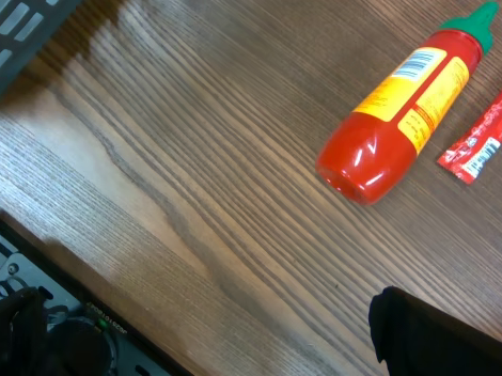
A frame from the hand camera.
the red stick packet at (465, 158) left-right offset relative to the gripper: 21.2 cm to the right
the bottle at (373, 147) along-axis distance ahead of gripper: 16.7 cm
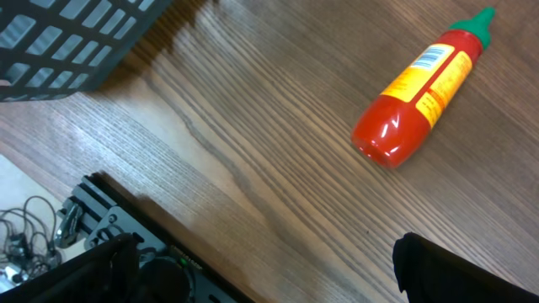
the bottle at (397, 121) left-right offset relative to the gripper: 11.8 cm to the right
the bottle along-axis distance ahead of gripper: 16.7 cm
